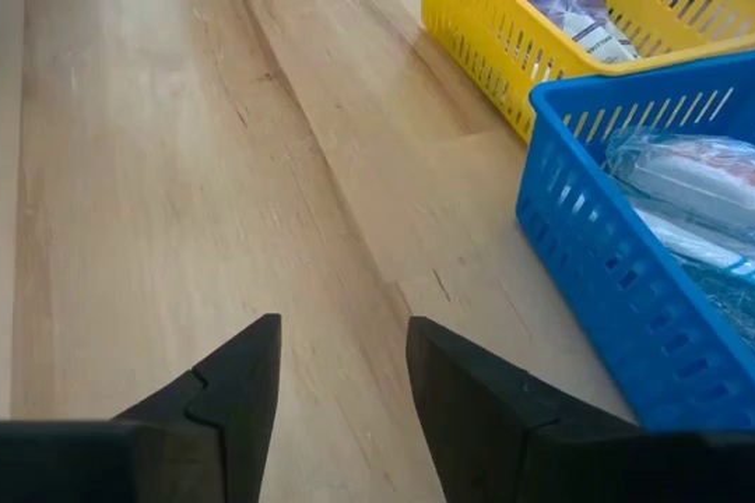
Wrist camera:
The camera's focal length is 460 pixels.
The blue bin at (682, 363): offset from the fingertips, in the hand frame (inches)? Right 3.5 inches, down 0.6 inches, forward 0.3 inches.
